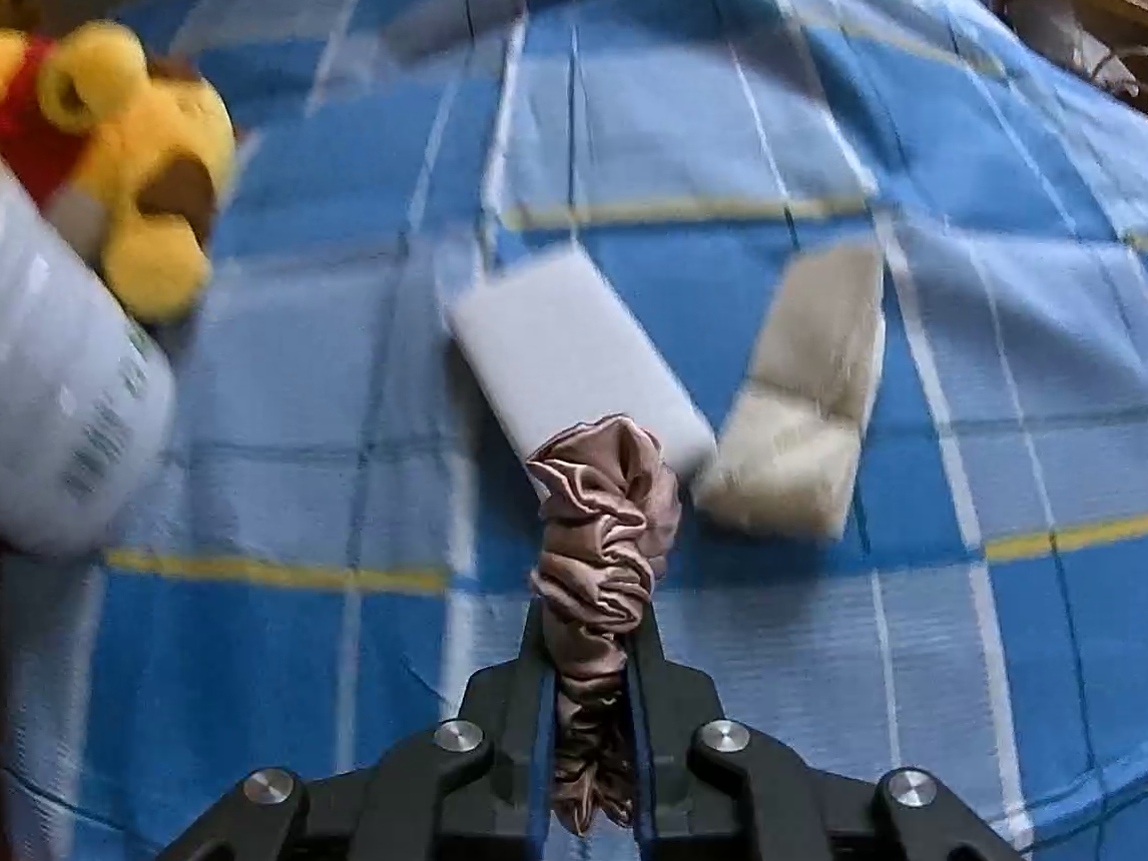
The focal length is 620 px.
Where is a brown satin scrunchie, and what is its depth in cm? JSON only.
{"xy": [610, 510], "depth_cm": 10.4}
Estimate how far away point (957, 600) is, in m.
0.173
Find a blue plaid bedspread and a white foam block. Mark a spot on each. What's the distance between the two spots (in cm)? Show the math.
Blue plaid bedspread: pixel (1105, 595), depth: about 16.4 cm
White foam block: pixel (549, 337), depth: about 20.8 cm
Gap across the image: about 22.5 cm
Depth gap = 20.8 - 16.4 = 4.4 cm
Total distance = sqrt(gap across the image^2 + depth gap^2) = sqrt(22.5^2 + 4.4^2) = 22.9 cm
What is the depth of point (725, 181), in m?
0.257
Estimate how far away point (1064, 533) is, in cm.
17.7
